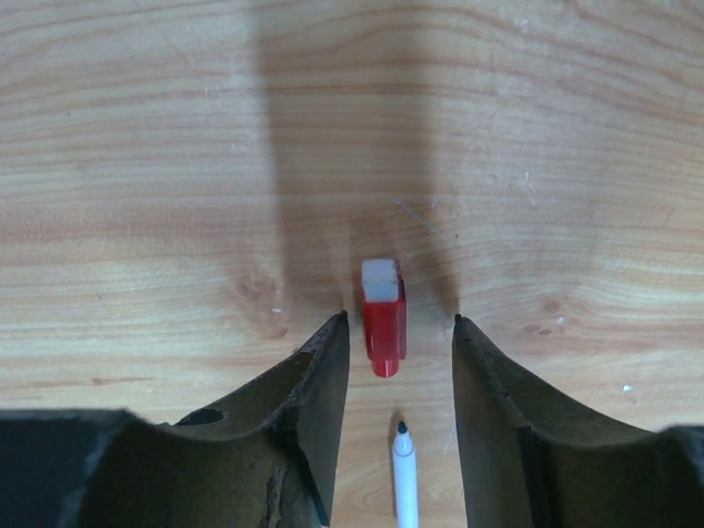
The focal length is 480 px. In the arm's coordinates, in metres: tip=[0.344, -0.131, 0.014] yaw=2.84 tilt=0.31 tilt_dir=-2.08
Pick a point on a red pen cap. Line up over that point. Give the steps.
Red pen cap: at (382, 283)
Spot straight below the gripper: (401, 324)
Error right in the picture ~ -0.005 m
Error up in the picture ~ 0.017 m
Picture right, in the arm's axes = (cos(yaw), sin(yaw)) = (cos(2.84), sin(2.84)) = (-0.955, 0.297)
Picture up, in the arm's axes = (-sin(yaw), cos(yaw)) = (-0.297, -0.955)
Move = error right * picture right + error up * picture up = -0.005 * (-0.955, 0.297) + 0.017 * (-0.297, -0.955) = (0.000, -0.018) m
New position = tip + move = (0.344, -0.131) + (0.000, -0.018) = (0.344, -0.149) m
Length of the move = sqrt(0.000**2 + (-0.018)**2) = 0.018 m
Lined up to begin with (within 0.02 m)? 0.018 < 0.02, so yes
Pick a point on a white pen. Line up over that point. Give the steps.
White pen: at (402, 451)
Spot straight below the gripper: (401, 324)
Error right in the picture ~ 0.002 m
Error up in the picture ~ -0.066 m
Picture right, in the arm's axes = (cos(yaw), sin(yaw)) = (cos(2.84), sin(2.84)) = (-0.955, 0.297)
Picture up, in the arm's axes = (-sin(yaw), cos(yaw)) = (-0.297, -0.955)
Move = error right * picture right + error up * picture up = 0.002 * (-0.955, 0.297) + (-0.066) * (-0.297, -0.955) = (0.018, 0.064) m
New position = tip + move = (0.344, -0.131) + (0.018, 0.064) = (0.362, -0.067) m
Length of the move = sqrt(0.018**2 + 0.064**2) = 0.066 m
Lined up to begin with (within 0.02 m)? 0.066 >= 0.02, so no
